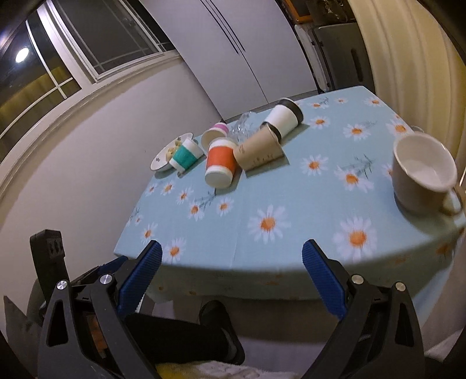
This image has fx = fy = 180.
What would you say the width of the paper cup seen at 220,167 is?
Roughly 6.1cm.

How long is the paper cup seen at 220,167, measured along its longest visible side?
Roughly 11.1cm.

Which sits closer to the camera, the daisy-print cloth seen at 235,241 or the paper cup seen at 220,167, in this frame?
The daisy-print cloth.

